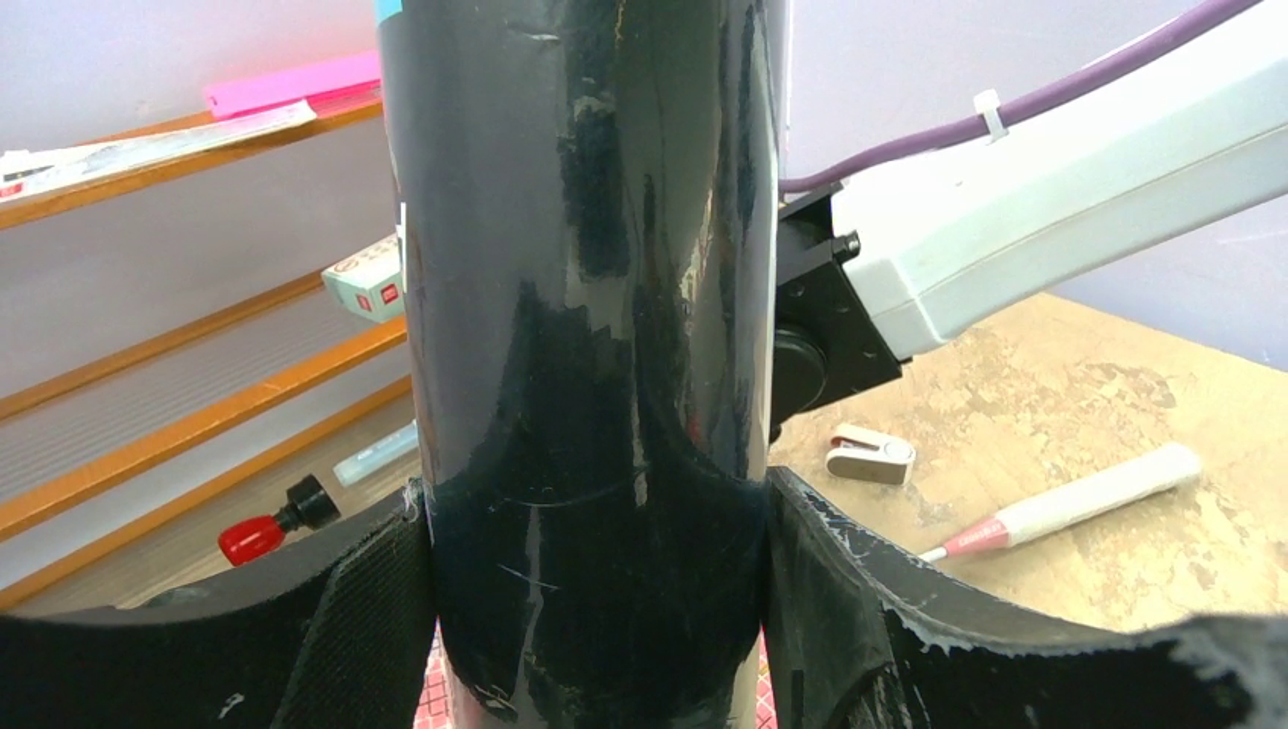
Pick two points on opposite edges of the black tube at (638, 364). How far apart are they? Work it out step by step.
Real size ≈ 5.6 cm
Endpoints: (413, 364), (767, 364)
Apparent size = 767 - 413 = 354 px
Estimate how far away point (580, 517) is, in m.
0.098
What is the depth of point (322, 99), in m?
0.449
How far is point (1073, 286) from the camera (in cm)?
70.9
